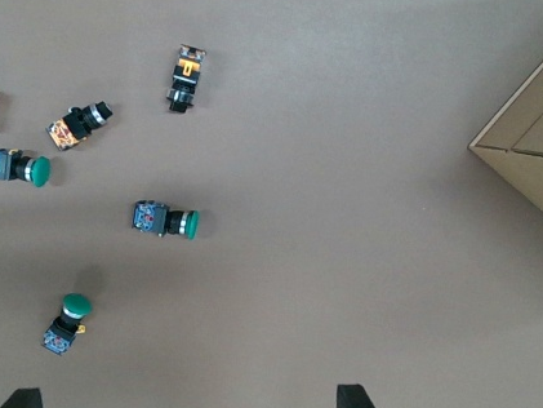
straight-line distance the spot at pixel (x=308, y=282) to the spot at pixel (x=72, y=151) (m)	0.347
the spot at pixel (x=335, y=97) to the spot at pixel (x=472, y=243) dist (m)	0.260
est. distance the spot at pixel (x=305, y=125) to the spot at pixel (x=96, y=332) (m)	0.391
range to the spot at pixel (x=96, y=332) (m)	0.657
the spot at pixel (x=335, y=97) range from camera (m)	0.622
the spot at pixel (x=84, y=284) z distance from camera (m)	0.643
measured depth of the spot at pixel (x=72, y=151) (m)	0.609
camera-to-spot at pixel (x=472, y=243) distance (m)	0.670
